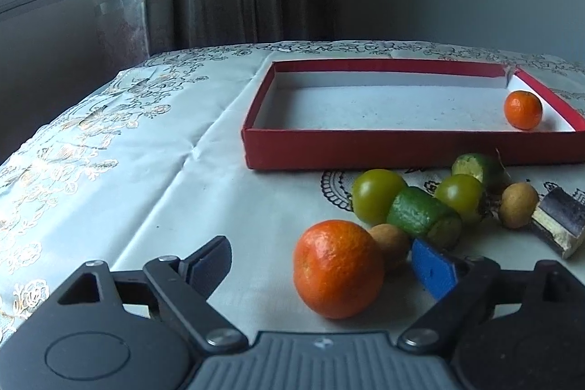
the shallow red box at pixel (318, 114) is the destination; in depth from the camera, the large orange at pixel (338, 271) goes farther
In this shot, the vertical image direction of the shallow red box at pixel (318, 114) with respect to the large orange at pixel (338, 271) is up.
